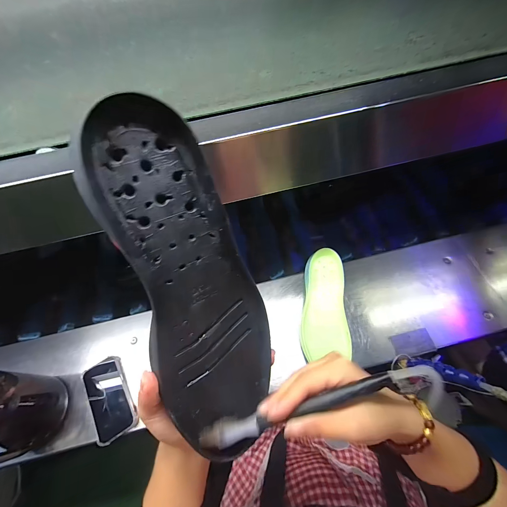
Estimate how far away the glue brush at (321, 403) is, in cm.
21.5
